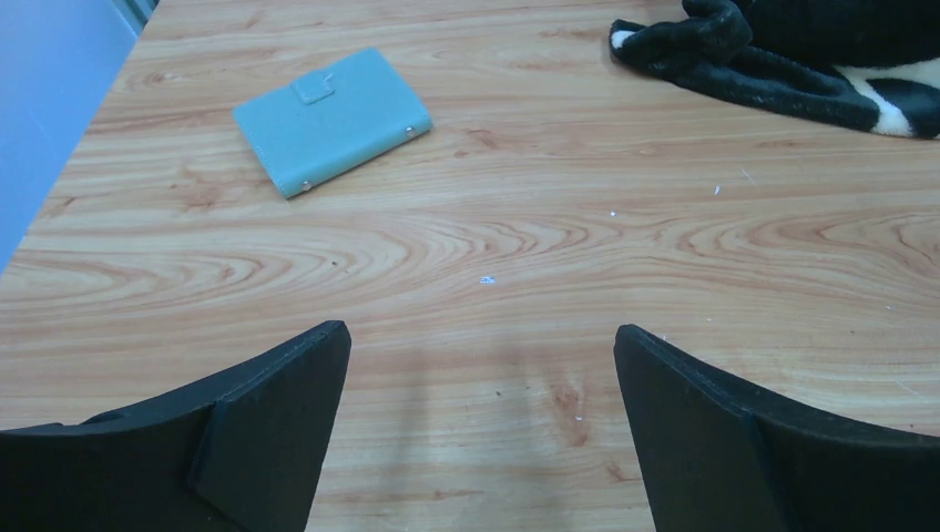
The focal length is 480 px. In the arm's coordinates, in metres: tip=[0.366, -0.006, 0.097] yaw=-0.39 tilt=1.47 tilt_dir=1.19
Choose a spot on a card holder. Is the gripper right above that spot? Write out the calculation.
Card holder: at (331, 121)
Going straight down, the gripper lands at: (492, 414)
Offset right in the picture: about -0.099 m
Offset up in the picture: about 0.173 m
Picture right, in the arm's axes = (cos(yaw), sin(yaw)) = (cos(-0.39), sin(-0.39)) = (0.925, -0.380)
Picture up, in the arm's axes = (-sin(yaw), cos(yaw)) = (0.380, 0.925)
Move = offset right * picture right + offset up * picture up = -0.099 * (0.925, -0.380) + 0.173 * (0.380, 0.925) = (-0.026, 0.198) m
New position = tip + move = (0.366, -0.006) + (-0.026, 0.198) = (0.340, 0.192) m
Length of the move = sqrt((-0.026)^2 + 0.198^2) = 0.200 m
Lined up (within 0.02 m)? 0.200 >= 0.02, so no
